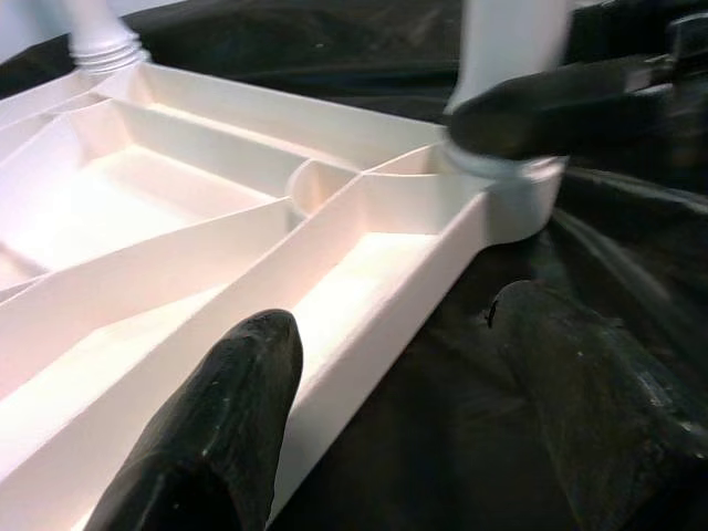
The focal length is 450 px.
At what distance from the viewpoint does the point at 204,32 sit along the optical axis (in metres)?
0.39

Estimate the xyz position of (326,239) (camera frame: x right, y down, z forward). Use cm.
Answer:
(-1.2, -1.0, 17.9)

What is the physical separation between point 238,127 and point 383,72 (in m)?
0.12

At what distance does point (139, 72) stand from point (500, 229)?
26.3cm

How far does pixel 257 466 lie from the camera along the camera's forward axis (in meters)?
0.07

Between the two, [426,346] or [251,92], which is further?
[251,92]

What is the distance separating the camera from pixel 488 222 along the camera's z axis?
18.3 cm

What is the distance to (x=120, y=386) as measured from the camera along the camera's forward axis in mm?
123

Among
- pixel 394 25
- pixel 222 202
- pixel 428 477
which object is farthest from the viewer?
pixel 394 25

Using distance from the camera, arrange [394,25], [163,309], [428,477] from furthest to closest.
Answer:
[394,25] > [163,309] > [428,477]

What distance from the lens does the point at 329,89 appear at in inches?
12.42

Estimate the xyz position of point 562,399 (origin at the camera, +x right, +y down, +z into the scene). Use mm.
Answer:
(34, 23, 75)

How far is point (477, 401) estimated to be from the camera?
0.14 m

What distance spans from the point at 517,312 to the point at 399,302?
60 millimetres

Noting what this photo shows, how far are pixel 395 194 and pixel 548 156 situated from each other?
60 millimetres

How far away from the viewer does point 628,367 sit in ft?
0.21

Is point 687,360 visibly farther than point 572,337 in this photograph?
Yes

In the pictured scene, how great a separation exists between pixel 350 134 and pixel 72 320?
0.487 ft

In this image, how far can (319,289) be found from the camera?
0.582 ft

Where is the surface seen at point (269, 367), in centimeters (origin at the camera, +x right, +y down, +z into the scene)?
(-1.5, 1.8, 7.6)

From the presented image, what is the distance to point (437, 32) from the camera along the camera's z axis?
0.36 metres

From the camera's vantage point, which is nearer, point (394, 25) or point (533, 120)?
point (533, 120)

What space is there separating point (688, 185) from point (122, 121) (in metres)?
0.31
